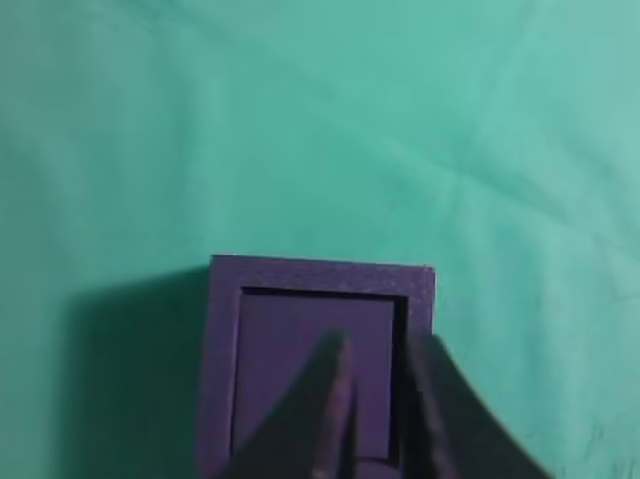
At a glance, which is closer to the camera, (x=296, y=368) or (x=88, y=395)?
(x=296, y=368)

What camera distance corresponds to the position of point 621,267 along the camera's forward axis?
33.4cm

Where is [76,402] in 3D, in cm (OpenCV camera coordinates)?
(-10.8, 7.2, 34.7)

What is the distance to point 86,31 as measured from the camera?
351 millimetres

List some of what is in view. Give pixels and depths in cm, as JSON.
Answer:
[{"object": "cube block", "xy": [290, 343], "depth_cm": 26.7}]

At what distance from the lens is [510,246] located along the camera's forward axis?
1.107 feet

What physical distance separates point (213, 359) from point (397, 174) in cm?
12.7

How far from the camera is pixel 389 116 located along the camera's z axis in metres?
0.342

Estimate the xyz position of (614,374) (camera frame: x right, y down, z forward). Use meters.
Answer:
(0.135, 0.062, 0.334)

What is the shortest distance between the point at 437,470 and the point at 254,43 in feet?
0.964

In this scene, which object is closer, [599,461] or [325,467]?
[325,467]

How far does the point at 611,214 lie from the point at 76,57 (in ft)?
0.863

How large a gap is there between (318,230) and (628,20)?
18.1 cm

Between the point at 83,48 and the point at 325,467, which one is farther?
the point at 83,48

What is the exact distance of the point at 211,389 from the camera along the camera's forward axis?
0.267 metres

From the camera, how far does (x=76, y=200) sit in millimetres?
349

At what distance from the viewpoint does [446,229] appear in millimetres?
339

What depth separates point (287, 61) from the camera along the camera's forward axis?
34.5 centimetres
